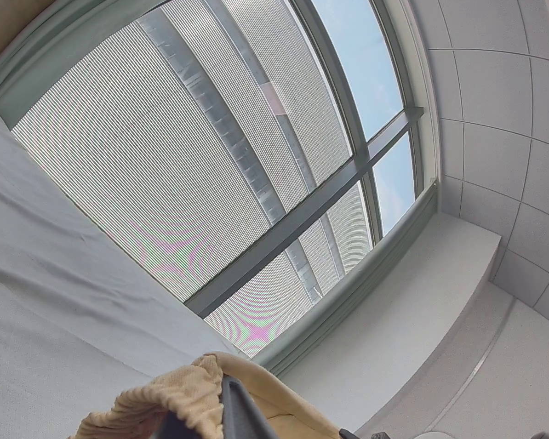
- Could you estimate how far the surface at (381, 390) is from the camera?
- Estimated at 1538 millimeters.
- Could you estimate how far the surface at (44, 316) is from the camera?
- Estimated at 237 millimeters.
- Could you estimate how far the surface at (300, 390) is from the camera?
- Estimated at 1696 millimeters.
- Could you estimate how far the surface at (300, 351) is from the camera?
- Estimated at 1824 millimeters.
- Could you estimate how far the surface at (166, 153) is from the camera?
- Estimated at 1047 millimeters.
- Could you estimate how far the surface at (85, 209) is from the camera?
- Estimated at 858 millimeters.
